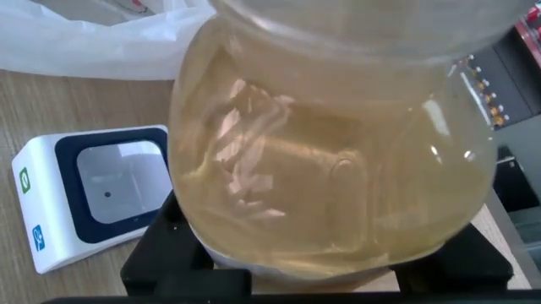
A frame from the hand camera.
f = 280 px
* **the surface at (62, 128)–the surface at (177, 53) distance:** 15 centimeters.
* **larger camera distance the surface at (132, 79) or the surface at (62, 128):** The surface at (132, 79).
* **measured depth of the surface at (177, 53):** 33 centimeters.
